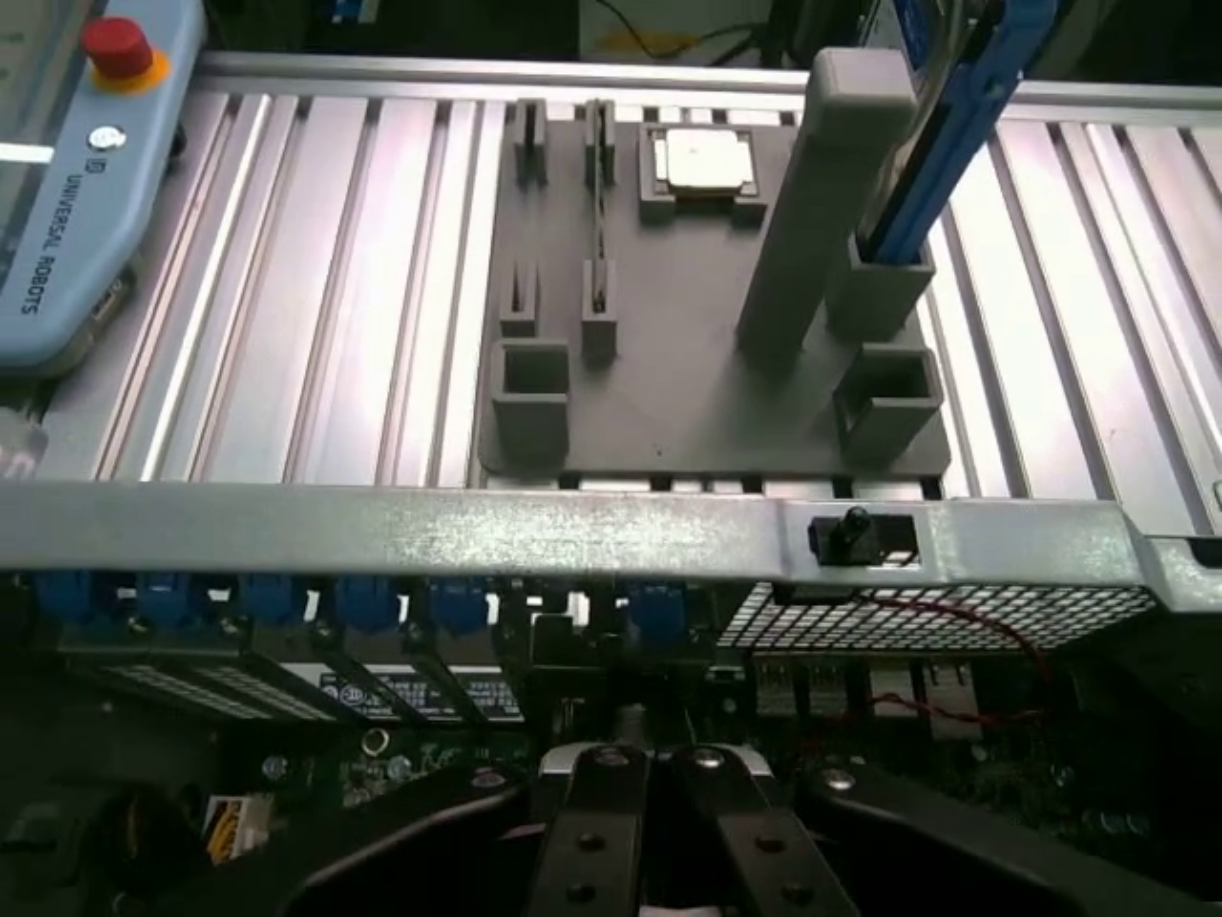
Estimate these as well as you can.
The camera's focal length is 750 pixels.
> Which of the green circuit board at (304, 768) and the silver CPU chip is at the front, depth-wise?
The green circuit board
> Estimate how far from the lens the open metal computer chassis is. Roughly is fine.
Approximately 343 millimetres
